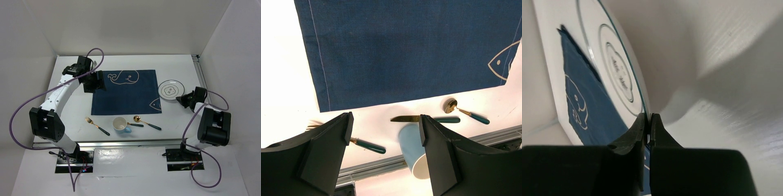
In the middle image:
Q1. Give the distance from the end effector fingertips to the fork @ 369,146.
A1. About 24 cm

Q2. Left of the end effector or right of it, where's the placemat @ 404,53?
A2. Right

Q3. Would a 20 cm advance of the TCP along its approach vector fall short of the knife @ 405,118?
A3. No

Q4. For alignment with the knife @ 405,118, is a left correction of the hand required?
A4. No

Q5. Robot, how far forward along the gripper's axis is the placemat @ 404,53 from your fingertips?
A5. About 18 cm

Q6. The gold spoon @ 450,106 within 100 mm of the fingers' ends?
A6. No

